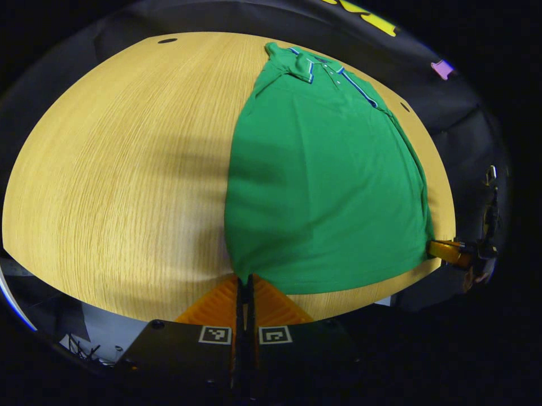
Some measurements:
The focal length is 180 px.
range to the wood-grain table at (114, 169): 0.117 m
range to the green shirt at (324, 186): 0.185 m
range to the surface at (191, 300): 0.118 m
